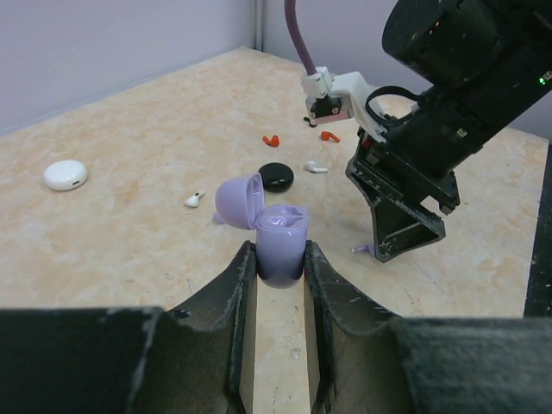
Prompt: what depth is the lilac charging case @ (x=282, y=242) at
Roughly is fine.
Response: Maybe 0.13 m.

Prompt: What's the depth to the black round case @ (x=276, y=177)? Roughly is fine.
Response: About 0.44 m from the camera.

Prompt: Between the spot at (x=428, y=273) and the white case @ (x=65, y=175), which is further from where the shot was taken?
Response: The more distant is the white case @ (x=65, y=175).

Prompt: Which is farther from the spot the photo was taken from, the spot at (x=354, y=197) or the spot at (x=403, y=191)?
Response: The spot at (x=354, y=197), by depth.

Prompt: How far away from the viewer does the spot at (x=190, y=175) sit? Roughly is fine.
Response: 0.46 m or so.

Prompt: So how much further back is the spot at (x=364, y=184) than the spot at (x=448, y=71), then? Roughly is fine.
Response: 0.08 m farther.

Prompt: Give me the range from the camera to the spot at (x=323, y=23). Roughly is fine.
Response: It's about 0.78 m away.

